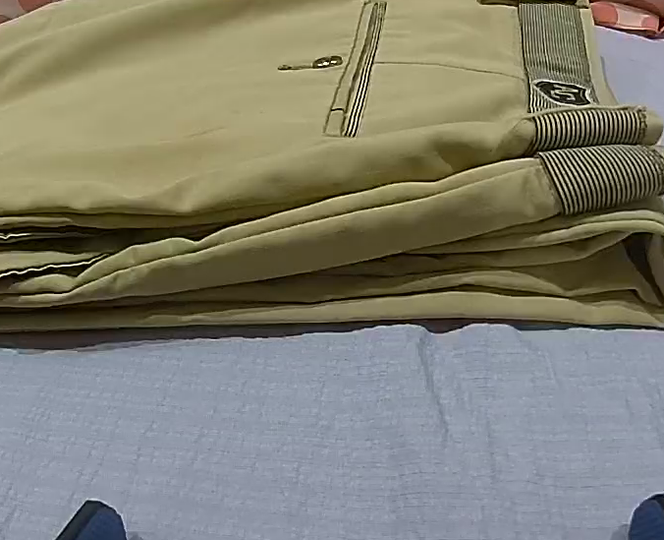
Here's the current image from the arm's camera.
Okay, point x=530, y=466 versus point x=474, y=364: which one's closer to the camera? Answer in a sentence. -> Point x=530, y=466 is in front.
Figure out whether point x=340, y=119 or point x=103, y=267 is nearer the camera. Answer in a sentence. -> Point x=103, y=267 sits closer.
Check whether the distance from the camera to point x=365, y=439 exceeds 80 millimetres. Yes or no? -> Yes
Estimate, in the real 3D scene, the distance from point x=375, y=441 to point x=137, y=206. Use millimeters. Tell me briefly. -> About 80 millimetres, straight-line.
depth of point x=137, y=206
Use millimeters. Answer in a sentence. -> It's about 145 millimetres away.
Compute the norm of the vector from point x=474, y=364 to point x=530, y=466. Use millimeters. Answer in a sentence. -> The distance is about 30 millimetres.
